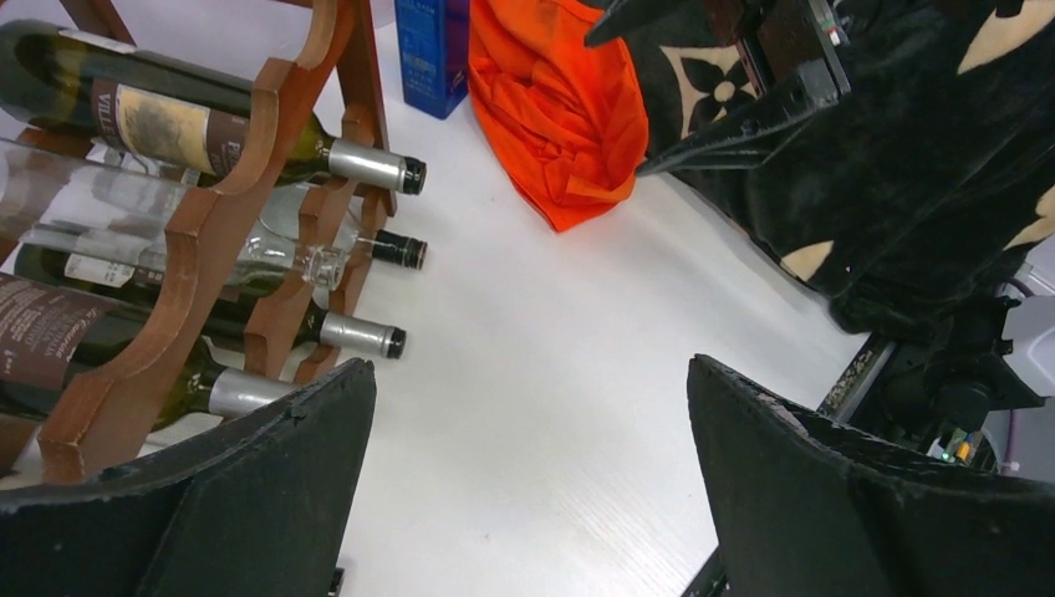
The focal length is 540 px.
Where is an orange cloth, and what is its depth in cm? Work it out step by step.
Pixel: (555, 92)
Opposite edges: (482, 125), (638, 81)
Apparent span = sqrt((638 - 482)^2 + (125 - 81)^2) = 162 px
Actual span: about 18.5 cm
Distance = focal length * actual span / apparent span = 540 * 18.5 / 162 = 61.7 cm
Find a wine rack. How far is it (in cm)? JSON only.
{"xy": [97, 425], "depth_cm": 20.3}
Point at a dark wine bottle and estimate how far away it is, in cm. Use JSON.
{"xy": [335, 330], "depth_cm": 45.1}
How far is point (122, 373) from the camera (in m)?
0.21
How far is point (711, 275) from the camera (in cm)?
58.6
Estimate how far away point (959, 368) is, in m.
0.42
